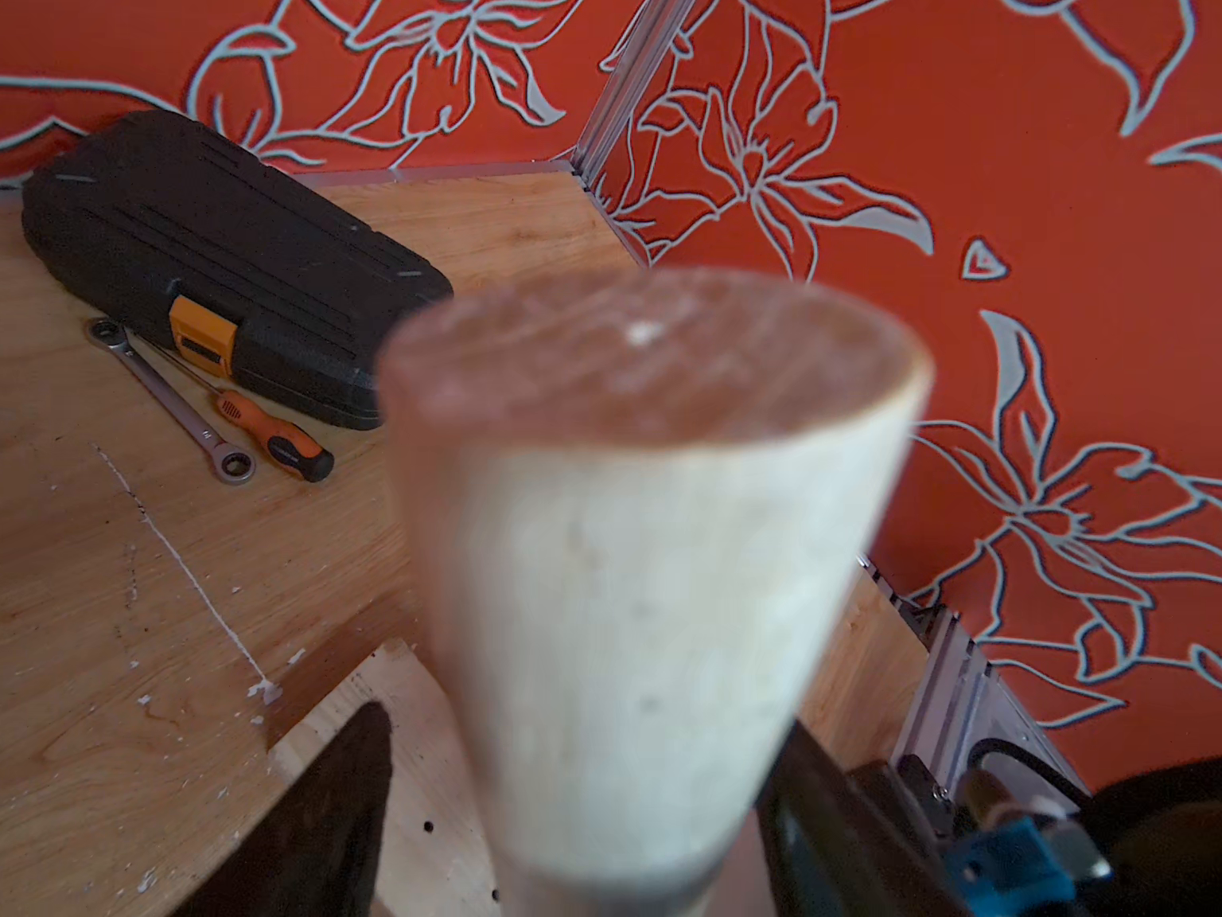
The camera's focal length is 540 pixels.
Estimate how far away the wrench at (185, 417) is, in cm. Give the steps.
Real size ≈ 14.1 cm
Edge pixels: (90, 320), (247, 479)
Size in pixels = √((247 − 90)² + (479 − 320)²) = 223 px
Depth = focal length × real size / size in pixels = 540 × 14.1 / 223 = 34.1 cm
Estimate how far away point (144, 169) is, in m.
0.348
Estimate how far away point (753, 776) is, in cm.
7.7
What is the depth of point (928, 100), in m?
0.516
